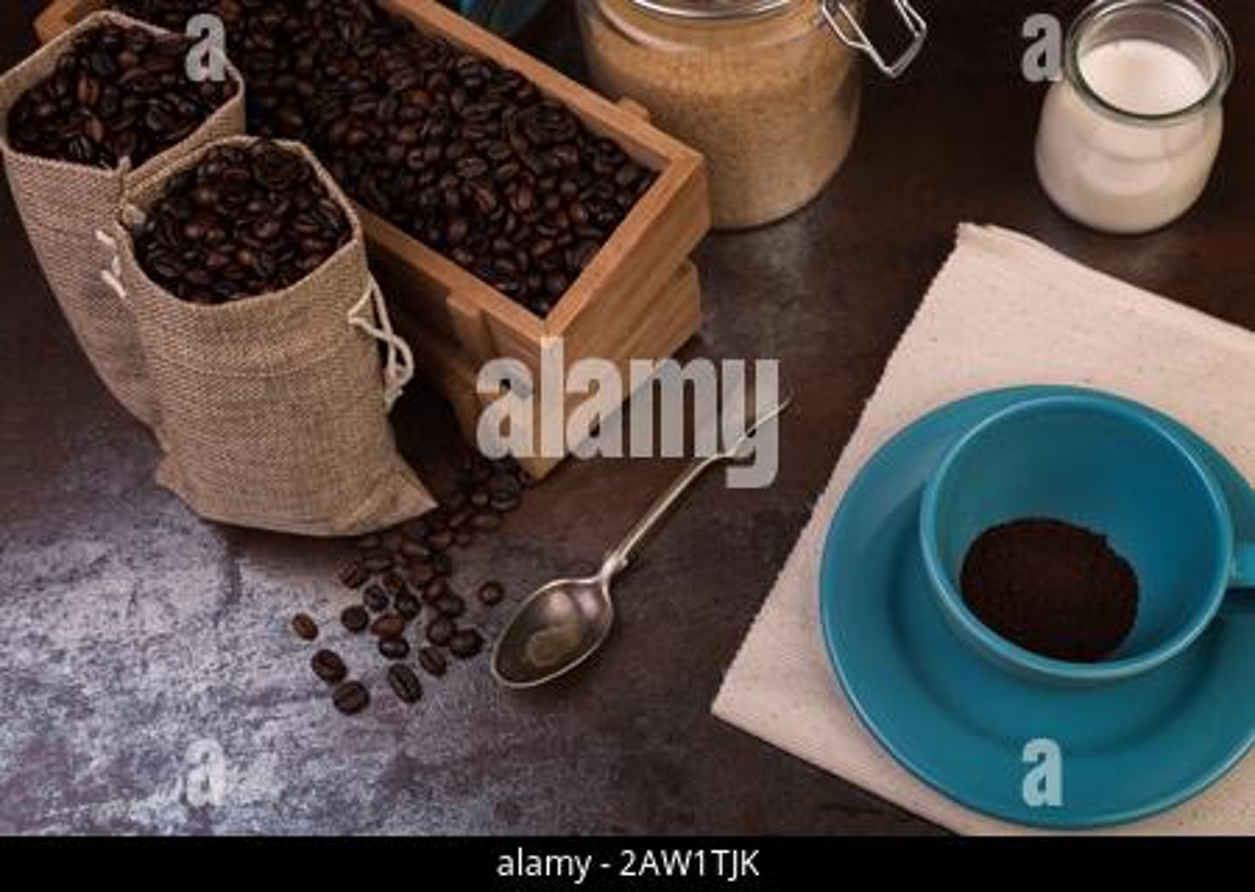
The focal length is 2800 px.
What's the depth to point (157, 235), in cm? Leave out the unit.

89.0

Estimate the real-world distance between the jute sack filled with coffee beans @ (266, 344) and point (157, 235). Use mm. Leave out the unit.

49

